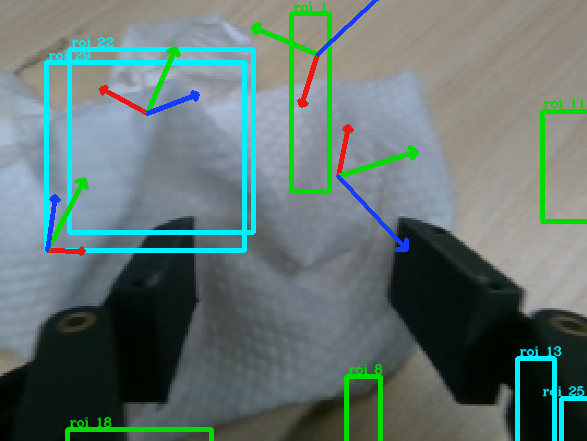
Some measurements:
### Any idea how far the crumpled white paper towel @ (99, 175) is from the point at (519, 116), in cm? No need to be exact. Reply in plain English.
Best guess: 13 cm.

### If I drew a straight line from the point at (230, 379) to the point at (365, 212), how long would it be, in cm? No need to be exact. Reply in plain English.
That's roughly 5 cm.

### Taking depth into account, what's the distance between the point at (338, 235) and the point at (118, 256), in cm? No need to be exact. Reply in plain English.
Roughly 5 cm.

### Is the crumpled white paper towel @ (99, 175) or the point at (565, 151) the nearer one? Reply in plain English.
The crumpled white paper towel @ (99, 175), by the look of it.

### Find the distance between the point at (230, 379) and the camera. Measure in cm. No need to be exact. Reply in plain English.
The depth is 10 cm.

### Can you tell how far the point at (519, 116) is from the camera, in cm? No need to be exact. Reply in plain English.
It's 13 cm away.

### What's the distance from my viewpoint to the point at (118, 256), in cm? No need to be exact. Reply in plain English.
Approximately 9 cm.

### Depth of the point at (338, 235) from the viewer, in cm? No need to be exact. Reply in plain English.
Close to 10 cm.

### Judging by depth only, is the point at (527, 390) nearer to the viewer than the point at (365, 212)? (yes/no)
yes

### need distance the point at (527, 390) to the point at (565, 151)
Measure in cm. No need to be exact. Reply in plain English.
Estimated: 9 cm.

